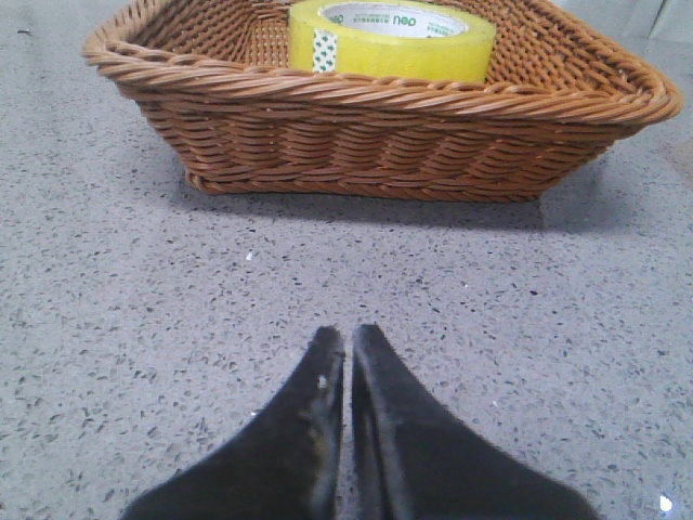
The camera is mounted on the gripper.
deeper object, the surface at (209, 18) vs the surface at (293, 207) = the surface at (209, 18)
depth of the surface at (446, 132) = 9 inches
farther from camera (the surface at (222, 350) vs the surface at (588, 286)) = the surface at (588, 286)
the surface at (119, 427) z-depth = 6 inches
3D dist the surface at (222, 350) to the surface at (51, 379) = 2 inches
range to the surface at (51, 379) = 6 inches
